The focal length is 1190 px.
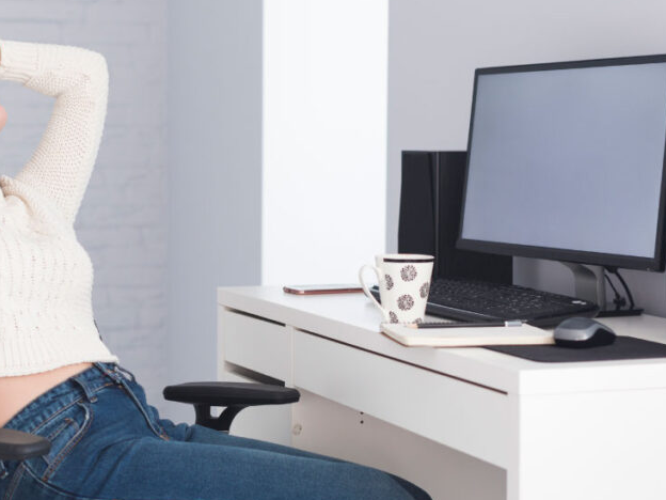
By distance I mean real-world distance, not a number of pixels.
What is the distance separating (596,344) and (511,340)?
10 centimetres

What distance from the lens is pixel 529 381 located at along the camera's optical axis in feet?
4.28

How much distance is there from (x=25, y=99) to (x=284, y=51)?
3.31ft

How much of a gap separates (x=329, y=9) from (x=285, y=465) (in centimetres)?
203

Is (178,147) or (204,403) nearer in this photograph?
(204,403)

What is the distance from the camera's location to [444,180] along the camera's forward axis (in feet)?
7.25

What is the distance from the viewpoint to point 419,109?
2620 millimetres

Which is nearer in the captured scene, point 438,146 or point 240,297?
point 240,297

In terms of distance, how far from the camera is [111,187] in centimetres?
392

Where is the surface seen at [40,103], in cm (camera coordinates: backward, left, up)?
(-379, 95, 48)

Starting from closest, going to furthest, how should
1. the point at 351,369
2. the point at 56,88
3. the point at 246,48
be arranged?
the point at 351,369
the point at 56,88
the point at 246,48

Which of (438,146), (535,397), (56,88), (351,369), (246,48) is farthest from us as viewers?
(246,48)

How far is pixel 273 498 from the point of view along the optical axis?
1.45 m

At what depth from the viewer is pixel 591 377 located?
1331mm

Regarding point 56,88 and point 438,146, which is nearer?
point 56,88

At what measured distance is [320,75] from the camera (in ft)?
10.9

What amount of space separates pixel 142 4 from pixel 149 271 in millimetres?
895

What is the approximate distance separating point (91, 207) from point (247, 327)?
1889 mm

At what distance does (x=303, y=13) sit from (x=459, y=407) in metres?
2.03

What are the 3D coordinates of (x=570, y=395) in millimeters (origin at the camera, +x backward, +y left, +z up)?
(-1322, -260, -160)

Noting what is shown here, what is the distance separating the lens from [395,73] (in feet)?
8.98

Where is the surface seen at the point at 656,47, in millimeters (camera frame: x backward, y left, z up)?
(-1920, -512, 320)

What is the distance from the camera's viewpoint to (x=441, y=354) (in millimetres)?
1468
